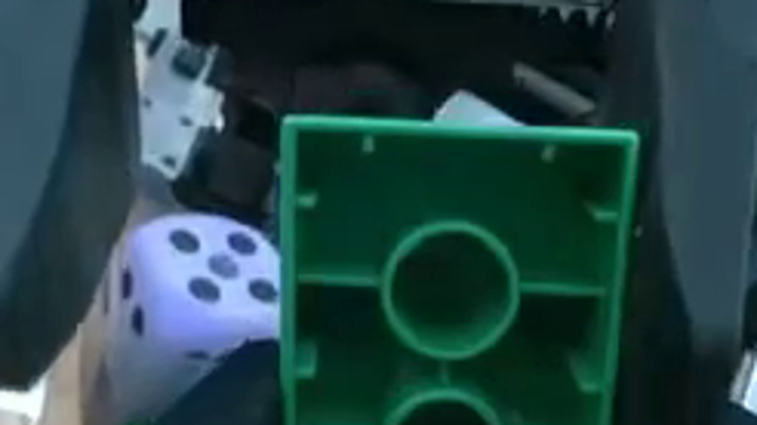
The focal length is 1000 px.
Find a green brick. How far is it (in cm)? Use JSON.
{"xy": [453, 374], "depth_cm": 9.2}
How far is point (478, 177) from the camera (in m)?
0.090
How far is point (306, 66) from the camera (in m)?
0.169
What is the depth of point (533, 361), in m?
0.094
